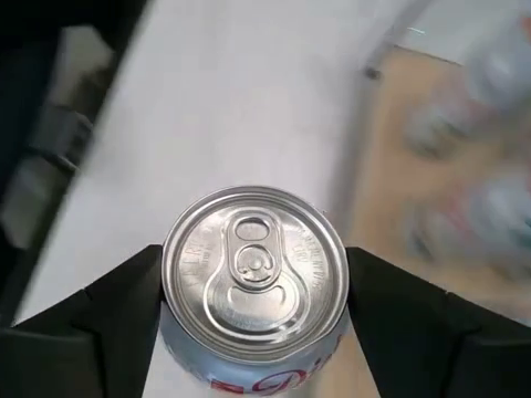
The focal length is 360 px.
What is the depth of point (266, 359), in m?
0.088
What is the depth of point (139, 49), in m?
0.382
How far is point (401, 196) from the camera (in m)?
0.308
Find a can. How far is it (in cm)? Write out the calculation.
Location: (512, 72)
Edge pixels: (471, 53), (523, 112)
Apparent size = sqrt((523 - 471)^2 + (112 - 53)^2) = 79 px
Actual size ≈ 4.7 cm
Distance from the camera = focal length * actual size / apparent size = 360 * 4.7 / 79 = 21.4 cm
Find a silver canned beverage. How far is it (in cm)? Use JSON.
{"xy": [254, 321], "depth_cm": 9.3}
